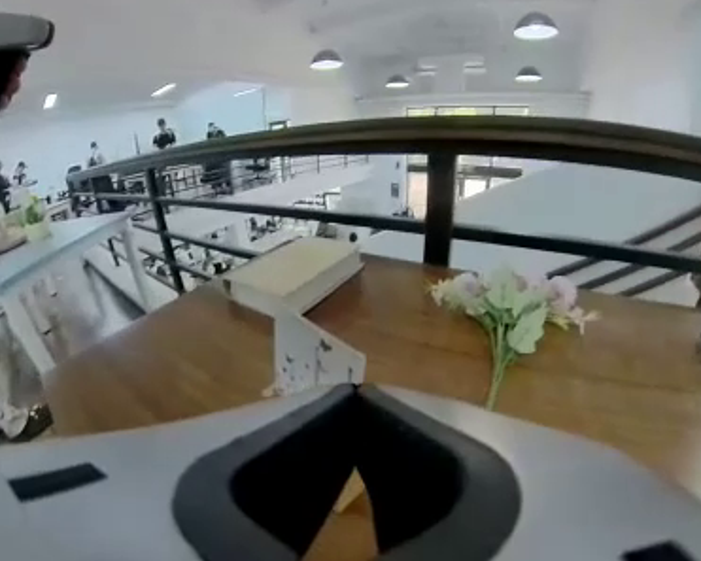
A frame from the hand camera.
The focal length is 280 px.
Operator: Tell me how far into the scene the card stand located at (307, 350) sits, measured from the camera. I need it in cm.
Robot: About 24.2 cm
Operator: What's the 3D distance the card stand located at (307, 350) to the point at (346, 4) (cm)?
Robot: About 571.3 cm
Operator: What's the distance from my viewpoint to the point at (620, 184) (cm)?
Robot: About 129.8 cm
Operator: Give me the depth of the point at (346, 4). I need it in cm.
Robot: About 351.2 cm
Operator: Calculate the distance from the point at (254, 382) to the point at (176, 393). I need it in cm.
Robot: About 9.9 cm
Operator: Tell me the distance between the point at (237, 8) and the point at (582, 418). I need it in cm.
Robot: About 593.4 cm
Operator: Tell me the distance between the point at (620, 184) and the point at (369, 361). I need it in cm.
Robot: About 202.9 cm
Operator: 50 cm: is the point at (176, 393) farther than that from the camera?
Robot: No
